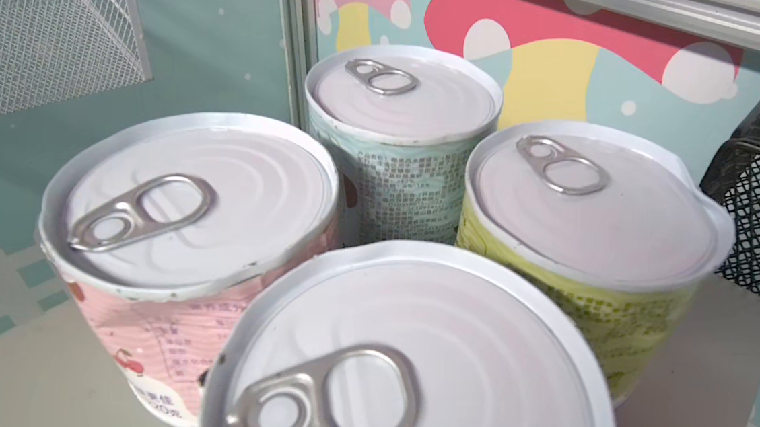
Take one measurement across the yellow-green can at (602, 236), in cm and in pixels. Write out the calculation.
Actual span ≈ 7.6 cm
Edge pixels: (498, 132), (680, 314)
Span in pixels = √((680 − 498)² + (314 − 132)²) = 257 px
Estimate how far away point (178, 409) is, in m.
0.13
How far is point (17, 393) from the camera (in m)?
0.14
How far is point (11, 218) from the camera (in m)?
0.50
